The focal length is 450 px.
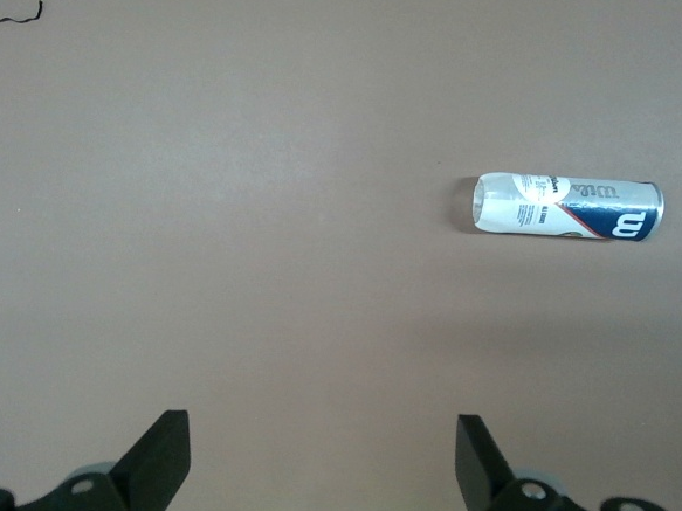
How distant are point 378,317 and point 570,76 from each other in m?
0.411

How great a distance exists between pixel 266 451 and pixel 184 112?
0.507 m

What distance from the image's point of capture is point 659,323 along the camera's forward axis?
616mm

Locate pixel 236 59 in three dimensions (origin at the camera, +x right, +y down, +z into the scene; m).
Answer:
(-0.140, -0.265, 0.620)

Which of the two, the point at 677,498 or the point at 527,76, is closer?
the point at 527,76

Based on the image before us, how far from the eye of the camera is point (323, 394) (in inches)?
26.08

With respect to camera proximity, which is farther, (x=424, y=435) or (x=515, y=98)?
(x=424, y=435)

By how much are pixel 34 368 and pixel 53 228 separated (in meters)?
0.219

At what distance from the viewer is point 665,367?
0.621 metres

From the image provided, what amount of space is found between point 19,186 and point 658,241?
902mm

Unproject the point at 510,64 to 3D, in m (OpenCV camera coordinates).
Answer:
(0.223, -0.250, 0.595)

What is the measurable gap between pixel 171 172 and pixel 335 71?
26.6cm

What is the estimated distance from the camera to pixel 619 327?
2.035ft

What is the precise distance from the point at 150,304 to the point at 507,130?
55.9 centimetres

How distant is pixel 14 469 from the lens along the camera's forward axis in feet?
2.341

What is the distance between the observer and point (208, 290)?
0.658 metres

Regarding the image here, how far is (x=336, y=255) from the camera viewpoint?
2.096 ft

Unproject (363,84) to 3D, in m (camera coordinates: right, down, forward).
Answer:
(0.030, -0.228, 0.611)

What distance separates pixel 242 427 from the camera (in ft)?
2.223

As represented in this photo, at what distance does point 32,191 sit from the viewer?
66.2 centimetres

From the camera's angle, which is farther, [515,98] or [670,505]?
[670,505]
